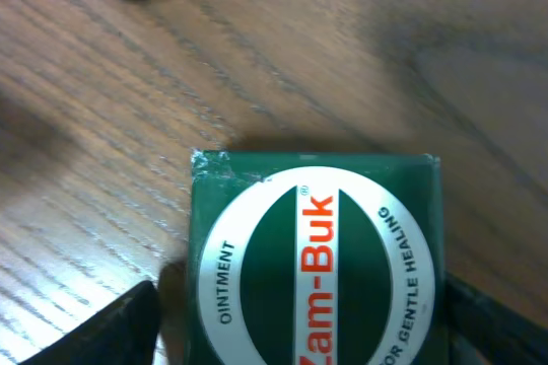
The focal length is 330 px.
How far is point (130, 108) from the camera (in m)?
0.10
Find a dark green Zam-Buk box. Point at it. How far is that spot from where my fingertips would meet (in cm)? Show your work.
Where the fingertips would meet: pixel (277, 301), depth ≈ 9.5 cm
Dark green Zam-Buk box: pixel (316, 249), depth ≈ 7.8 cm
Forward = object depth − fingertip depth = 7.8 − 9.5 = -1.7 cm
Right of the fingertips ≈ 0.9 cm
Down from the fingertips ≈ -1.8 cm
Straight-line distance = √(forward² + right² + down²) = √((-1.7)² + 0.9² + (-1.8)²) = 2.6 cm
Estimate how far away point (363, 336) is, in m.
0.08
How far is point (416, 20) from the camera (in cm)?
11.3
